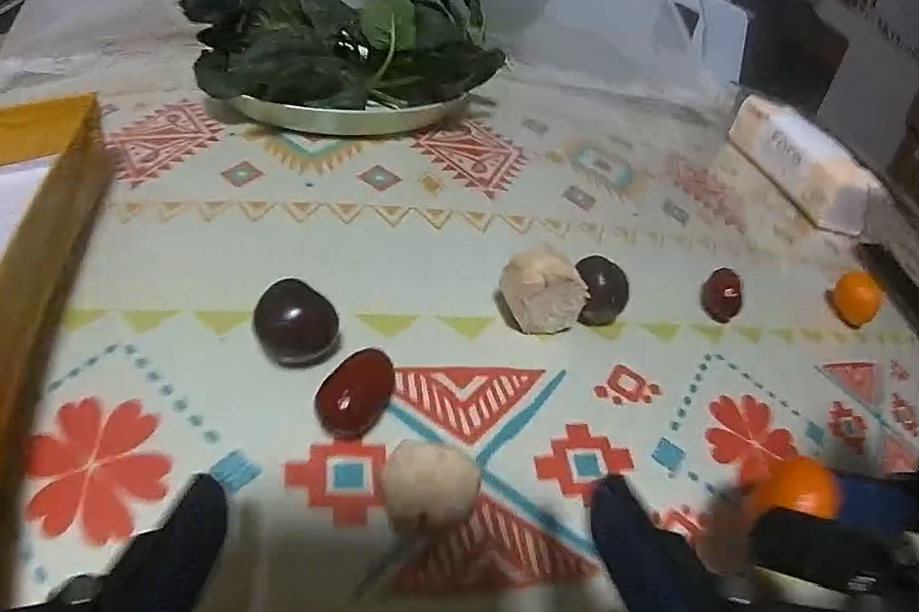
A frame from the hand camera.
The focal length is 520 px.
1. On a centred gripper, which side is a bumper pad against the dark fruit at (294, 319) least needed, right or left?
right
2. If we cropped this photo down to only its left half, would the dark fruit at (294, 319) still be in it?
yes
